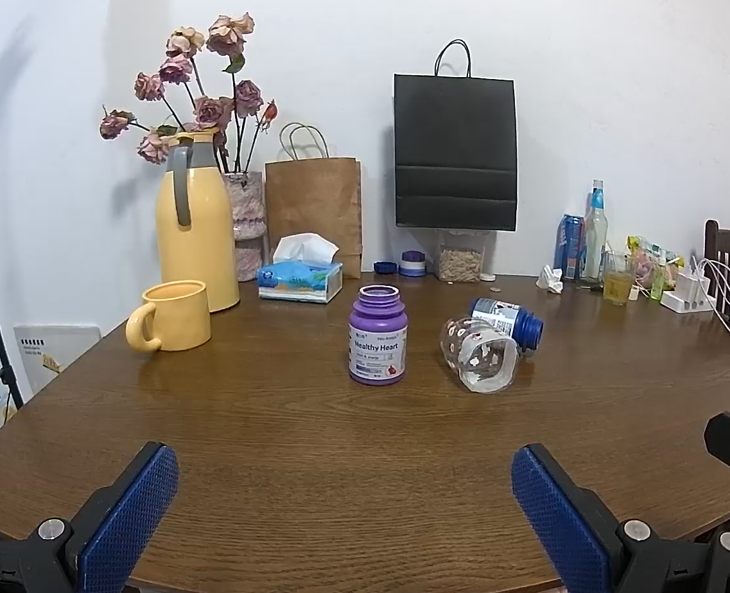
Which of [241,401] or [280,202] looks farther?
[280,202]

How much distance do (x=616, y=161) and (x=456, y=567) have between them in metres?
1.039

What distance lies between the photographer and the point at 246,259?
2.694 feet

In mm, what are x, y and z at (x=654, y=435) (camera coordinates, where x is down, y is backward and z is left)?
(134, -310, -304)

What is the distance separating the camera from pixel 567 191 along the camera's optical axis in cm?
88.2

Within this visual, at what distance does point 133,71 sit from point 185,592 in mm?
1071

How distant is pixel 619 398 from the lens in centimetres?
38.4

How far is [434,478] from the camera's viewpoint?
28.1 cm

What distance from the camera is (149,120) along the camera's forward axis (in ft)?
2.632

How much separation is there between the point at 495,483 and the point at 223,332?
43.5 cm

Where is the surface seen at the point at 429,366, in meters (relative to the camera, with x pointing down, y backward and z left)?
(0.083, -0.467, -0.078)

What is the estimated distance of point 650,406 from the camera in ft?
1.194

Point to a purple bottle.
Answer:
(377, 335)

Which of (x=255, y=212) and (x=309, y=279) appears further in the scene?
(x=255, y=212)

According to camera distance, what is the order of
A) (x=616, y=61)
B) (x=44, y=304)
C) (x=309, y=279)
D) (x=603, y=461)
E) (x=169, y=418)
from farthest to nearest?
(x=44, y=304)
(x=616, y=61)
(x=309, y=279)
(x=169, y=418)
(x=603, y=461)

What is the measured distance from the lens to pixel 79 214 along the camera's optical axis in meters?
0.857

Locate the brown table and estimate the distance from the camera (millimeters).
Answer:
(347, 468), 292 millimeters

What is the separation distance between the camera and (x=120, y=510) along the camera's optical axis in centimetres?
6.6

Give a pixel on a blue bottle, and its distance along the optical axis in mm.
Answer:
[510,318], 478 mm

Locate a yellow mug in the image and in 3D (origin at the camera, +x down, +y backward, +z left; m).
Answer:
(170, 315), at (0.022, -0.474, 0.254)

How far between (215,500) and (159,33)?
1.033 m
